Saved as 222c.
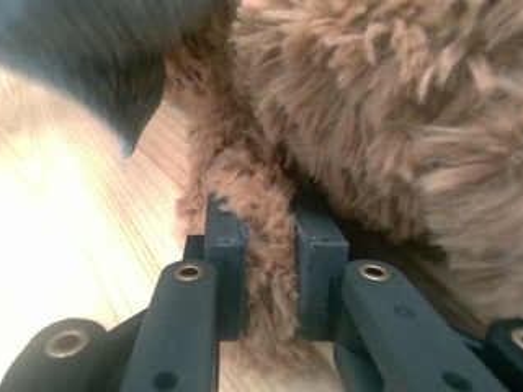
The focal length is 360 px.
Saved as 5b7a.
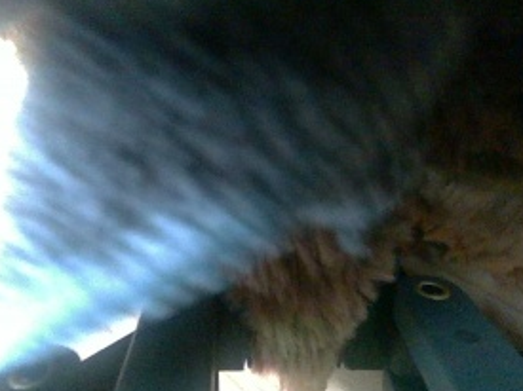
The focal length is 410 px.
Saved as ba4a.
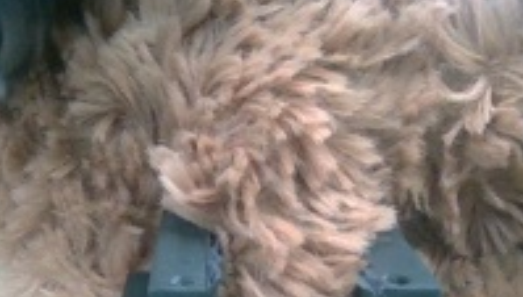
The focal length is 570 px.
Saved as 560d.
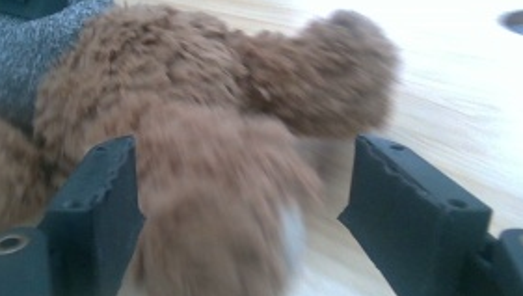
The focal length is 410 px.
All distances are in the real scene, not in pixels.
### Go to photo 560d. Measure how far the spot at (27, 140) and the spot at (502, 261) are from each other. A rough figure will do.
roughly 22 centimeters

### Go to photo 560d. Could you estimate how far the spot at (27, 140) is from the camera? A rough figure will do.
roughly 21 centimeters

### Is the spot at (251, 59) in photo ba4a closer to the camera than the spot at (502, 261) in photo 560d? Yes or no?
no

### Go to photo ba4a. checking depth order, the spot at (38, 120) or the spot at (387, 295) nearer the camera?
the spot at (387, 295)

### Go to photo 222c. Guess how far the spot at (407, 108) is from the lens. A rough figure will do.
roughly 7 centimeters

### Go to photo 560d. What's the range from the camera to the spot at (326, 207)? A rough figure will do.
roughly 25 centimeters

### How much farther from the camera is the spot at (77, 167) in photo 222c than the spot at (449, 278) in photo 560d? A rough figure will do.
10 centimeters

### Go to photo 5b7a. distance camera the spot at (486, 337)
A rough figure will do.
roughly 6 centimeters

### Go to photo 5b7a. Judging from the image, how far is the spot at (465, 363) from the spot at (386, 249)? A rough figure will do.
roughly 3 centimeters

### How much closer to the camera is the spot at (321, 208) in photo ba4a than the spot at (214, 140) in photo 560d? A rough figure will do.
9 centimeters

